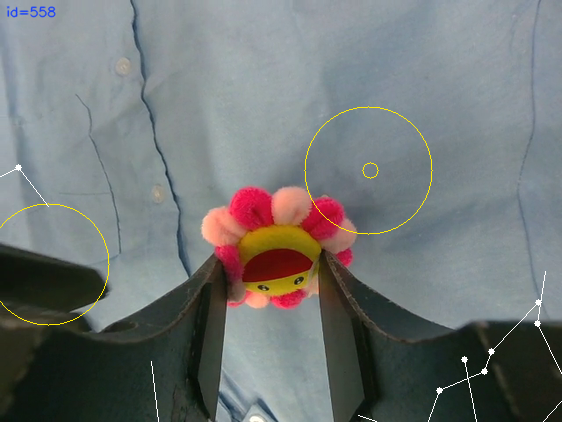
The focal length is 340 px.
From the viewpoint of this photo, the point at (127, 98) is 0.233 m away.
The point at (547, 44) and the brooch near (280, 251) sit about 0.123 m from each other.
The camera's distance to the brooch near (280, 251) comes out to 0.134 m.
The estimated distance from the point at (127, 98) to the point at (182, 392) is 0.216 m.
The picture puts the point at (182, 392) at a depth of 0.069 m.
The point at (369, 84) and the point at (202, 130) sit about 0.098 m from each other.
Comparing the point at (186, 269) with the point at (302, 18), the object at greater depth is the point at (186, 269).
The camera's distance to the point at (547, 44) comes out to 0.122 m.
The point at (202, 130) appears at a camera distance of 0.202 m.
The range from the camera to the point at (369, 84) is 0.162 m.
